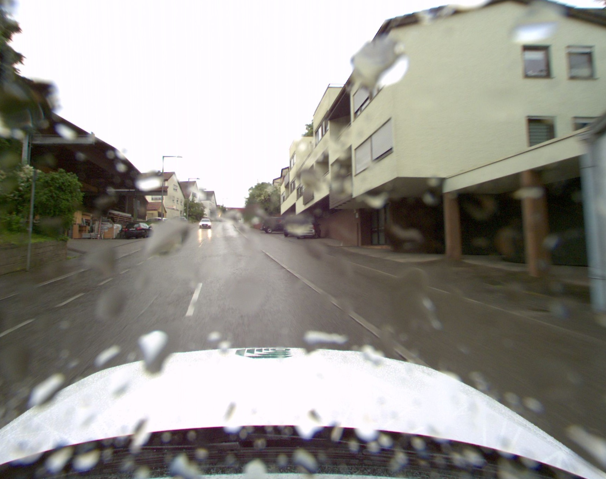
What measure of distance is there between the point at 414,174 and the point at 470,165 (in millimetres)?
2535

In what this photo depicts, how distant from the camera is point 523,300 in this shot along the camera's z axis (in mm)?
6922

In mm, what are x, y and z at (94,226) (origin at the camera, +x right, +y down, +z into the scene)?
(-18554, -1058, 27793)

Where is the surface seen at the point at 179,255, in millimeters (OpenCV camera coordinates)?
(-5904, 759, 15389)

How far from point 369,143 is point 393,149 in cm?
259

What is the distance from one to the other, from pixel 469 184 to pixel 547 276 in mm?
3435

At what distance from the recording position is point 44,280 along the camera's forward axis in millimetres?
8525

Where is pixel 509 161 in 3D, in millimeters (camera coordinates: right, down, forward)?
(5414, -2092, 9765)

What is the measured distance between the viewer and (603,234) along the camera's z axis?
5.57 m

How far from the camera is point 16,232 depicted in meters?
10.6

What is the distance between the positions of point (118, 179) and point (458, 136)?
38.2 metres

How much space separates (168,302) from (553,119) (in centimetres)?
1446

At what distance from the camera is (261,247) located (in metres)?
18.9

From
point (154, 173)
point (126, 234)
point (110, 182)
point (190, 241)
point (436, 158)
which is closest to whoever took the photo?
point (436, 158)

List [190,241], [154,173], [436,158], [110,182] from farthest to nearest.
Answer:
[154,173] → [110,182] → [190,241] → [436,158]

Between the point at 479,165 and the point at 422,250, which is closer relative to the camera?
the point at 479,165

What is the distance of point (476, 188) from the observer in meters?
11.8

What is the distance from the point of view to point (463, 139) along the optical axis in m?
12.6

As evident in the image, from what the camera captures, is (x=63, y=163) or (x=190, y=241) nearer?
(x=190, y=241)

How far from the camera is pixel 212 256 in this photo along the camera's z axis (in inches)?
584

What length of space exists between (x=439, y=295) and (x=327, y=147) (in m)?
15.9

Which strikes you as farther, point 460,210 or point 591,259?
point 460,210

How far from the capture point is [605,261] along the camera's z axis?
18.3 ft
